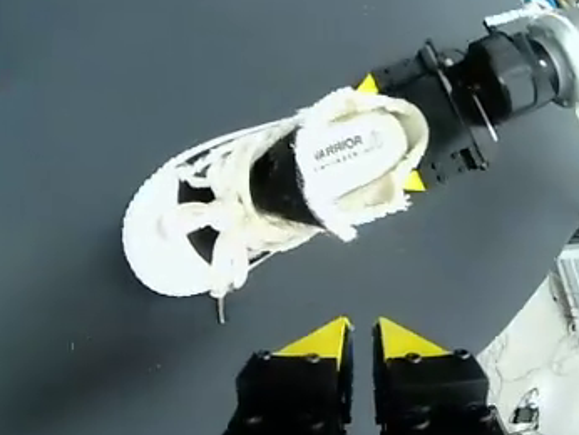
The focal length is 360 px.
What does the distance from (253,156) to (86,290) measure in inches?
6.68

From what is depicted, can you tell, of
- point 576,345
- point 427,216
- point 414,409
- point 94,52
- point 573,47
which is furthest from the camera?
point 576,345

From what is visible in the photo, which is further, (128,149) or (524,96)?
(128,149)

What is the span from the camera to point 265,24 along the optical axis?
0.305m

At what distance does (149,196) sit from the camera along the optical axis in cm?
22.6

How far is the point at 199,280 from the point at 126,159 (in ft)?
0.374

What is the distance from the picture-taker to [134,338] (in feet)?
0.807

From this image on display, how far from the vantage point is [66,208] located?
0.787 feet

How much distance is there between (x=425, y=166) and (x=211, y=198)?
187 mm

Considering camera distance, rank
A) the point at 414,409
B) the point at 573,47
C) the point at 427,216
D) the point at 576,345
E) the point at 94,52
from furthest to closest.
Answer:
the point at 576,345
the point at 427,216
the point at 94,52
the point at 573,47
the point at 414,409

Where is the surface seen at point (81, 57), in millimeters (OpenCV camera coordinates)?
(-193, -132, 251)

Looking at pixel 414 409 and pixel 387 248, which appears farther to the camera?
pixel 387 248

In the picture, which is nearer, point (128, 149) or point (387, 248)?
point (128, 149)

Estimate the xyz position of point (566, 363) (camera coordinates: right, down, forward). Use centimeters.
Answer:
(156.3, 92.5, 148.1)

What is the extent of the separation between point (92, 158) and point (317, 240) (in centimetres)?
19.9

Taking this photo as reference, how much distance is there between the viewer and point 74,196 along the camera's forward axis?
24.3 cm

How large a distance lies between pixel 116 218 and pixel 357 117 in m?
0.215

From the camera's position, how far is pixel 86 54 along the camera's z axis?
25.2cm

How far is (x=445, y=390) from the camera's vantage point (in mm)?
71

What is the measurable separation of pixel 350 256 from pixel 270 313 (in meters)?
0.087

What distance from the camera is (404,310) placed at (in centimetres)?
31.7

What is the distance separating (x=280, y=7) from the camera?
31.2 centimetres

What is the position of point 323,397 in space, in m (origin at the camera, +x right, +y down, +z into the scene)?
(0.006, 0.042, 0.075)
